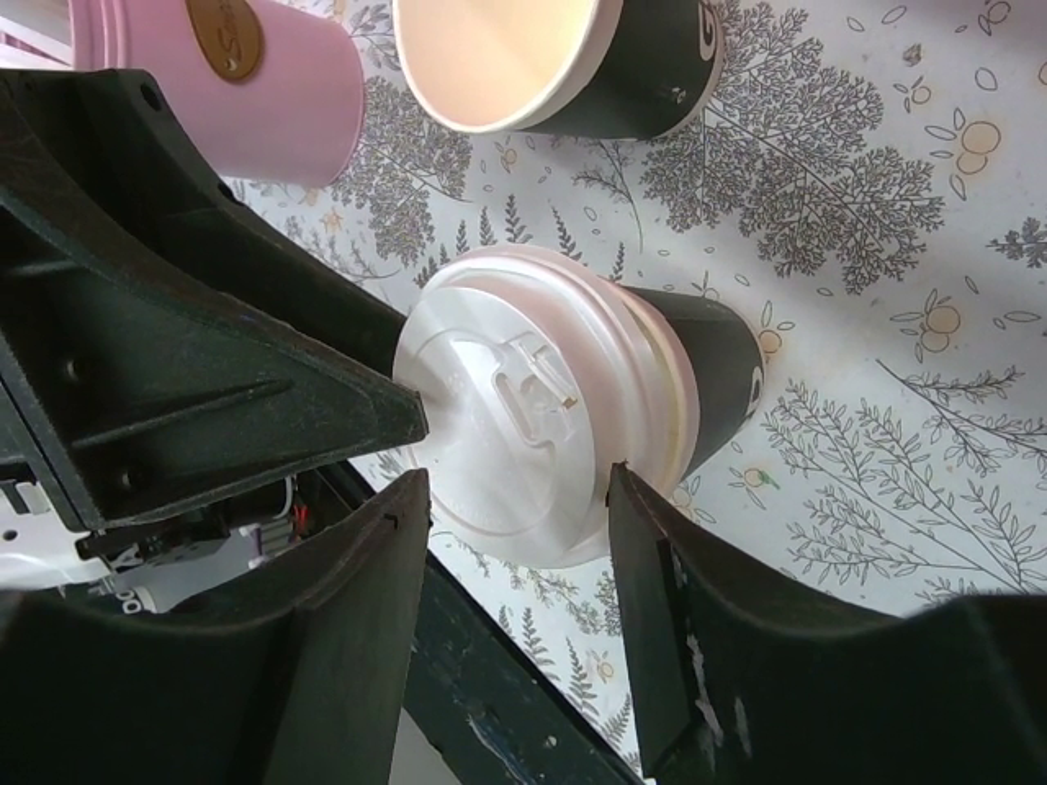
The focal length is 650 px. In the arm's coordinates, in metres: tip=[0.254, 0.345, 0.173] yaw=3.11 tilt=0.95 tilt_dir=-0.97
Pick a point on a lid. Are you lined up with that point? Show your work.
Lid: pixel (507, 453)
Going straight down, the gripper lands at: (551, 471)
Error right in the picture ≈ -0.014 m
Error up in the picture ≈ 0.002 m
Picture right, in the arm's axes = (cos(yaw), sin(yaw)) = (cos(3.11), sin(3.11)) = (-1.000, 0.032)
Picture up, in the arm's axes = (-sin(yaw), cos(yaw)) = (-0.032, -1.000)
Move = error right × picture right + error up × picture up = -0.014 × (-1.000, 0.032) + 0.002 × (-0.032, -1.000) = (0.014, -0.002) m
Goal = tip + move = (0.254, 0.345) + (0.014, -0.002) = (0.268, 0.343) m
Distance to move = √(0.014² + (-0.002)²) = 0.014 m
Lined up (within 0.02 m)? 0.014 < 0.02, so yes
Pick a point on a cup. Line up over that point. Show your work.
Cup: pixel (597, 69)
Going straight down, the gripper lands at: (551, 471)
Error right in the picture ≈ -0.020 m, ignoring height (the point only appears right of the landing spot because of the viewpoint)
Error up in the picture ≈ 0.110 m
Picture right, in the arm's axes = (cos(yaw), sin(yaw)) = (cos(3.11), sin(3.11)) = (-1.000, 0.032)
Picture up, in the arm's axes = (-sin(yaw), cos(yaw)) = (-0.032, -1.000)
Move = error right × picture right + error up × picture up = -0.020 × (-1.000, 0.032) + 0.110 × (-0.032, -1.000) = (0.016, -0.111) m
Goal = tip + move = (0.254, 0.345) + (0.016, -0.111) = (0.270, 0.234) m
Distance to move = √(0.016² + (-0.111)²) = 0.112 m
Lined up to begin with (within 0.02 m)? 0.112 ≥ 0.02, so no
